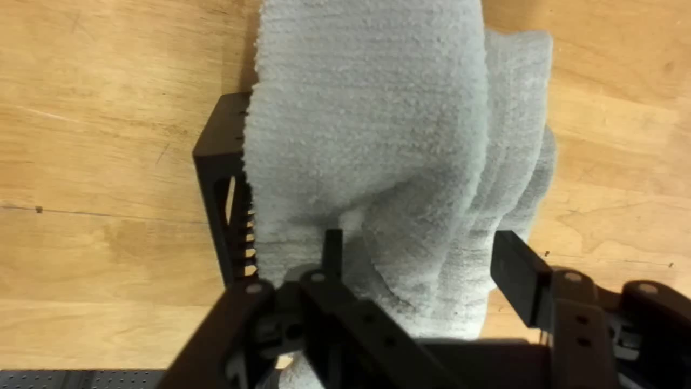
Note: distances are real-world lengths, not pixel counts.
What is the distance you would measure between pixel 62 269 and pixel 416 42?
1.013 feet

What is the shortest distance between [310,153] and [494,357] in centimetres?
8.7

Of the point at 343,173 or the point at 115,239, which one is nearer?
the point at 343,173

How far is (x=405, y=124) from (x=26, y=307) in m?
0.335

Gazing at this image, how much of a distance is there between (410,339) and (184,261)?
0.270 metres

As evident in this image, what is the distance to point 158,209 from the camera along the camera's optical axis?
11.57 inches

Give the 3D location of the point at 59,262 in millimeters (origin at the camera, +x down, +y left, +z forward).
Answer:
(49, 215, 296)

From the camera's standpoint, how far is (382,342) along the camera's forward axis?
86 millimetres

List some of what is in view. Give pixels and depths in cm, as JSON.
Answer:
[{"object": "cloth", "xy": [378, 135], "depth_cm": 13.9}, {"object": "box", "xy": [219, 162], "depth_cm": 15.2}]

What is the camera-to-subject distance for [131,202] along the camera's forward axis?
28.8 cm

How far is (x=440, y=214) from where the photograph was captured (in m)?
0.145

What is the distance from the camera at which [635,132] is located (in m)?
0.349

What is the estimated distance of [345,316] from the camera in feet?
0.309

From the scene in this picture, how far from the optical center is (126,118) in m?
0.264

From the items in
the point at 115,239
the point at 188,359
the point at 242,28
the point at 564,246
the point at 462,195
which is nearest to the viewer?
the point at 188,359

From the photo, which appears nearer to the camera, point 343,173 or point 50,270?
point 343,173

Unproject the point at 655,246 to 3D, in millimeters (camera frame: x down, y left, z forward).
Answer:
(52, -320, 412)

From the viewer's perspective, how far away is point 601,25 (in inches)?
11.87
